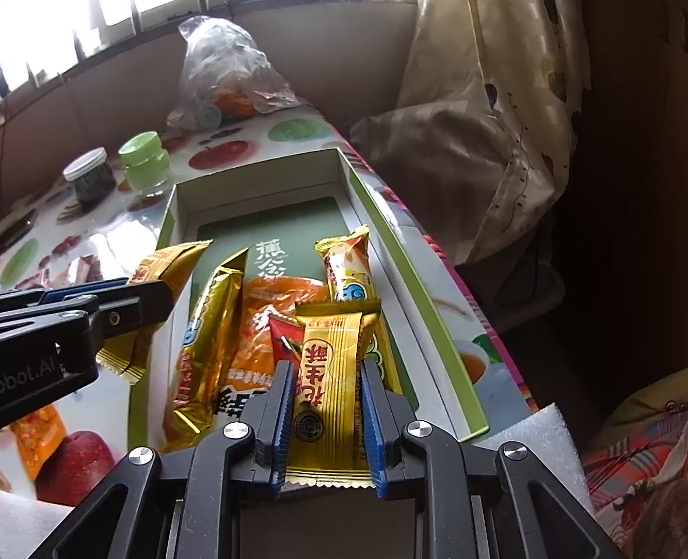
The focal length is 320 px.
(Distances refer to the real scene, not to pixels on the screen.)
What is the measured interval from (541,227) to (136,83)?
0.87 m

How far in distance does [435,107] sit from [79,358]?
60.5cm

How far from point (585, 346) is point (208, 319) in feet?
2.87

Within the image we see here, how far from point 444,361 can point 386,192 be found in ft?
0.61

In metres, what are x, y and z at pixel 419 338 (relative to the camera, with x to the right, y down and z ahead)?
(0.040, 0.031, 0.163)

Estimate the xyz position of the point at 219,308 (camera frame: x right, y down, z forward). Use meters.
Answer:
(-0.068, 0.016, 0.165)

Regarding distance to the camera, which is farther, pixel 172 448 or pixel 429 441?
pixel 172 448

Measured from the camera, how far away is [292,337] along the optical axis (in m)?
0.14

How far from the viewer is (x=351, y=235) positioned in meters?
0.20

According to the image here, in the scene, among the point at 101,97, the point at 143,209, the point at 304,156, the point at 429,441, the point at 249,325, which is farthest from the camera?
the point at 101,97

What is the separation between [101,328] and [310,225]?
17.7 cm

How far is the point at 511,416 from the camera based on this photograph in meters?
0.14

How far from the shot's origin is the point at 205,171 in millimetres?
338

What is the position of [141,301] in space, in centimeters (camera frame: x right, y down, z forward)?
(-7.9, 0.8, 10.6)

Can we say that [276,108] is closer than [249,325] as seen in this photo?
No

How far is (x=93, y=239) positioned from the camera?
26.5 cm

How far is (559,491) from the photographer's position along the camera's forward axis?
0.05 meters

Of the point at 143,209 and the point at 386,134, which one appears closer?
the point at 143,209

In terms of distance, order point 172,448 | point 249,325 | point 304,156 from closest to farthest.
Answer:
point 172,448 → point 249,325 → point 304,156

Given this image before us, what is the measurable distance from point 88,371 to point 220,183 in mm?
225

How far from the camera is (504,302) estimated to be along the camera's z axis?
59.6 cm

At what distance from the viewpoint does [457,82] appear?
53.0 centimetres

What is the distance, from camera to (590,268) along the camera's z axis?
58.2cm
